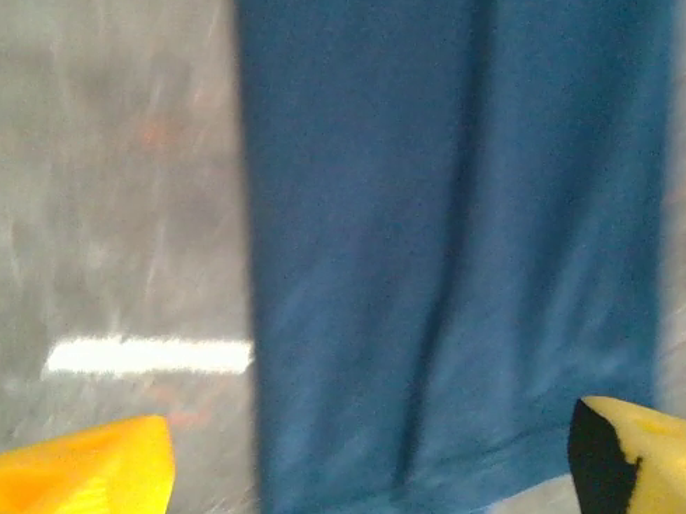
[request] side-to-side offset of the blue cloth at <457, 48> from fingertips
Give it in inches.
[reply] right by 1.3 inches
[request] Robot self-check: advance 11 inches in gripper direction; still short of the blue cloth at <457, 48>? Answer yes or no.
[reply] no
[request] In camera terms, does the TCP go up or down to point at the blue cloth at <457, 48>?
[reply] up
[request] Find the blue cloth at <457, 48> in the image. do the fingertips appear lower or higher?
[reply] lower
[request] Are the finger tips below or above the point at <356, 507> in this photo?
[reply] above
